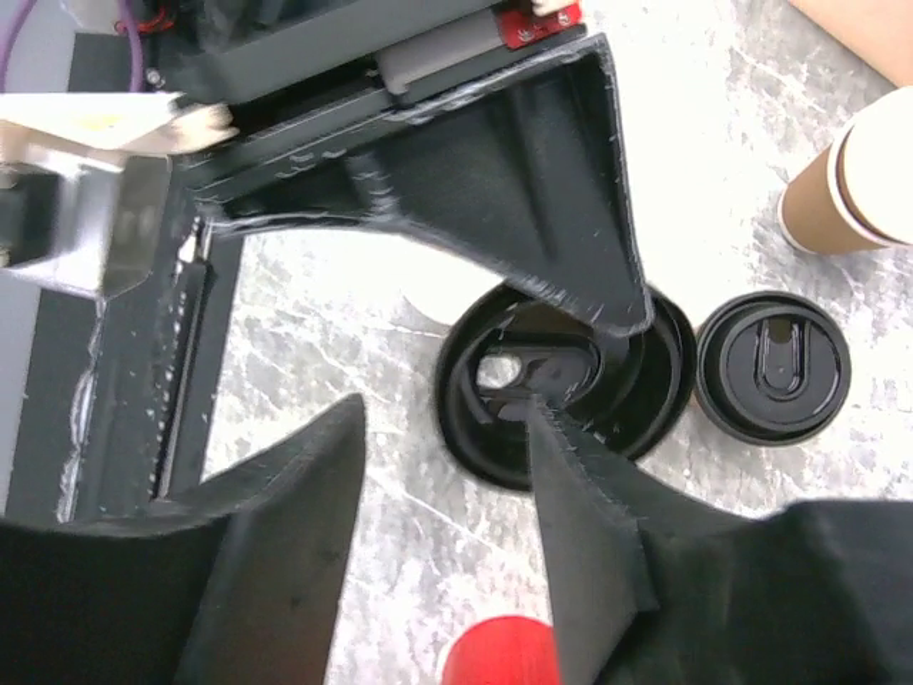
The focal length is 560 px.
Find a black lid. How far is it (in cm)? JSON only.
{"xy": [772, 353], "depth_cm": 31.2}
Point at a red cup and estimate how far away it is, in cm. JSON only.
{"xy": [508, 650], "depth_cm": 36.9}
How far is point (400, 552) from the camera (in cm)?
42.2
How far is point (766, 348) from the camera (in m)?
0.31
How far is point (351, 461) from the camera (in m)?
0.13
